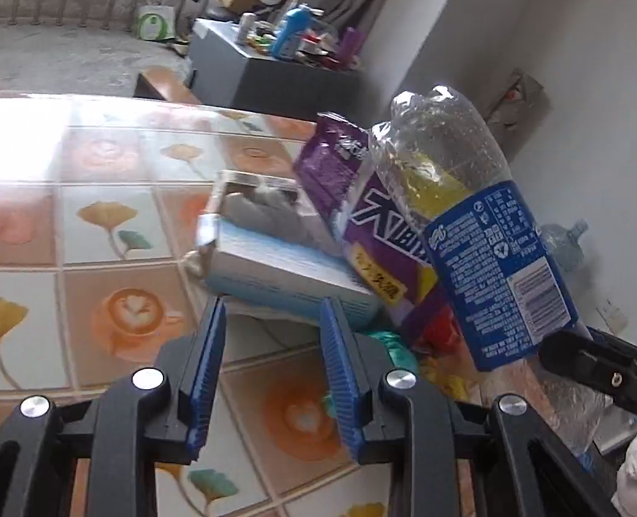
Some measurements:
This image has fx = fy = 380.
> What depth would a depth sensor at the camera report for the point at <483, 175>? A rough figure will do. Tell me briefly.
Around 166 mm.
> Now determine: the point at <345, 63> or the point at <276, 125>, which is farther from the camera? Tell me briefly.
the point at <345, 63>
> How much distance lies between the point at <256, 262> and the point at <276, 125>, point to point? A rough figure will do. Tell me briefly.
It's about 366 mm.
